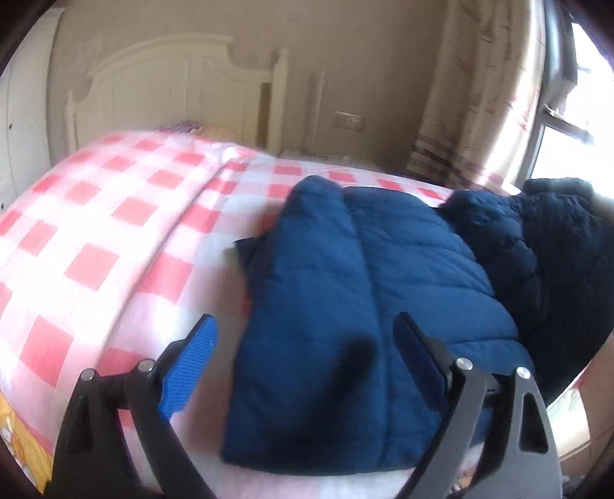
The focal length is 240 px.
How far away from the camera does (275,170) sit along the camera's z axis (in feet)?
1.507

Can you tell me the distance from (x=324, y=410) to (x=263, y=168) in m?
0.458

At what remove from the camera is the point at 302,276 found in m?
0.143

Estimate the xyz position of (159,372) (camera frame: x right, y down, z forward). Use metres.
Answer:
(-0.052, 0.043, 0.065)

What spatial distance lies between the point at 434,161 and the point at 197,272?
1.067 m

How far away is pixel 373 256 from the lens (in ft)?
0.556

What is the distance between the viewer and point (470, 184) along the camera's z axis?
0.563m

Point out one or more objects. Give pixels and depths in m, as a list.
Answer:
- bed [116,238]: 0.225 m
- white panelled headboard [169,89]: 0.883 m

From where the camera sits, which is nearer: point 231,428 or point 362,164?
point 231,428

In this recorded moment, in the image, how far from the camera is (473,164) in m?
0.560

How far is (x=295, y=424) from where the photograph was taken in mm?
85

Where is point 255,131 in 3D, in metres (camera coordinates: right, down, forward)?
(-0.261, -0.627, 1.087)

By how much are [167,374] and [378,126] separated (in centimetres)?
135.9

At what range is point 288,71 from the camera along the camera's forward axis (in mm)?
920

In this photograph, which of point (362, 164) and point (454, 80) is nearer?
point (454, 80)

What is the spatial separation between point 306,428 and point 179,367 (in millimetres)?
60

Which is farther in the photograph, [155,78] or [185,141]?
[155,78]

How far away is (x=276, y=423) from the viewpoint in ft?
0.278
